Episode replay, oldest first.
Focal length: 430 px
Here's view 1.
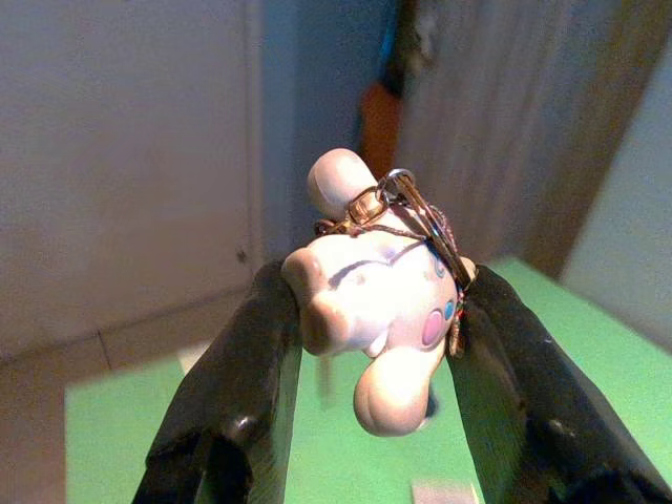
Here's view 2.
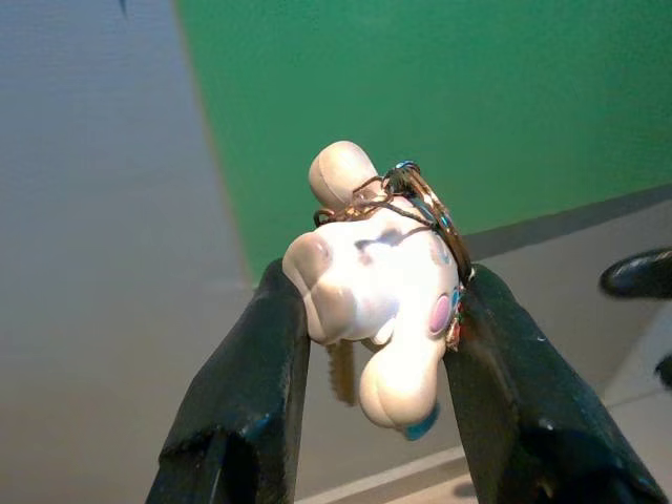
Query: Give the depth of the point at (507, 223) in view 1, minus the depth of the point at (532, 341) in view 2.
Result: 72.6 cm.
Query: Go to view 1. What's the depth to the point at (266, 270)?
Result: 9.2 cm.
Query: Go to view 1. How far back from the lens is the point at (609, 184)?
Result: 52.1 cm.
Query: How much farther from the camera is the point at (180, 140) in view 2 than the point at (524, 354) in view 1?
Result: 21.6 cm.
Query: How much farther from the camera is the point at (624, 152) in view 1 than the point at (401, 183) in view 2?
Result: 41.1 cm.
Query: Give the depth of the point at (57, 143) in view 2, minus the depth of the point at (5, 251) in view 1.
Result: -56.0 cm.
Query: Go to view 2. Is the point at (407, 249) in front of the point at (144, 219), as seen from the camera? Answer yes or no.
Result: Yes.
